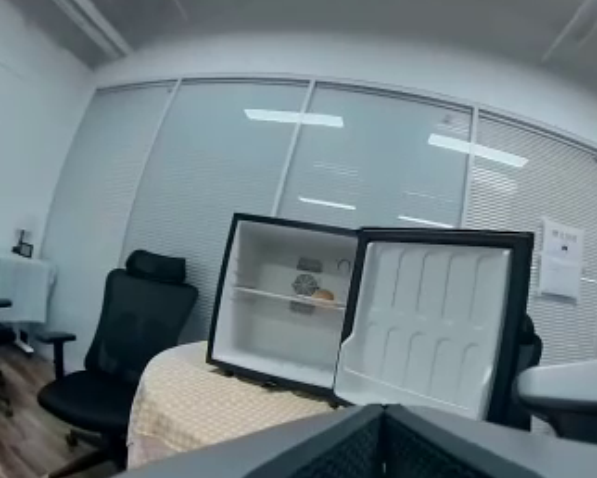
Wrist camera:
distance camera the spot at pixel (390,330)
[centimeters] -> 58.6 cm
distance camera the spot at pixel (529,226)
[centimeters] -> 131.2 cm
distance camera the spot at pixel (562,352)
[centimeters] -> 108.7 cm
